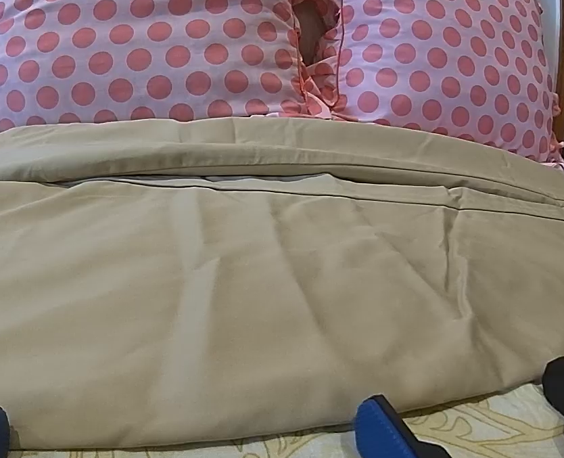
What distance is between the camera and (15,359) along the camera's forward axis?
0.116 meters

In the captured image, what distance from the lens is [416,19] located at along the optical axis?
49.3 centimetres

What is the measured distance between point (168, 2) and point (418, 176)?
346 mm

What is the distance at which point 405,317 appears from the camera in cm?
16.8

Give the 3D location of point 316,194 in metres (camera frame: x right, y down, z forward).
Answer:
(0.024, -0.024, 0.287)

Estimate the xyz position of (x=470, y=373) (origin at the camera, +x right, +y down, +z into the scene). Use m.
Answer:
(0.071, 0.048, 0.135)

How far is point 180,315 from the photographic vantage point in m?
0.152

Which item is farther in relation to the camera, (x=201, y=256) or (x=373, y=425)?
(x=201, y=256)

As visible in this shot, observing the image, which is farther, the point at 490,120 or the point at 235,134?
the point at 490,120

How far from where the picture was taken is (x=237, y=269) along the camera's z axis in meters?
0.185

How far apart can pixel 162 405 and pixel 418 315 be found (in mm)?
111

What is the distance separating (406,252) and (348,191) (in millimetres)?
86

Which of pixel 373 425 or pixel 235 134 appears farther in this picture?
pixel 235 134

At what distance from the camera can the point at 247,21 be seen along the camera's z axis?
18.65 inches

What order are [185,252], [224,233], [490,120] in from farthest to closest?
[490,120]
[224,233]
[185,252]

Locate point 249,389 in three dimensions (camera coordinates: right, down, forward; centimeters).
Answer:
(-0.9, 4.8, 11.9)

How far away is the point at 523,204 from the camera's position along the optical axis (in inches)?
13.41

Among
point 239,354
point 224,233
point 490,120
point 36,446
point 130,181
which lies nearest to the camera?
point 36,446

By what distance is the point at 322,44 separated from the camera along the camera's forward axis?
1.900 feet

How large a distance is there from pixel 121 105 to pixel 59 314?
363 mm

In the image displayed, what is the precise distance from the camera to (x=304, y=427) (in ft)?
0.370

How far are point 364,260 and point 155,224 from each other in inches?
4.40

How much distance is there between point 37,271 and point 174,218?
3.28 inches
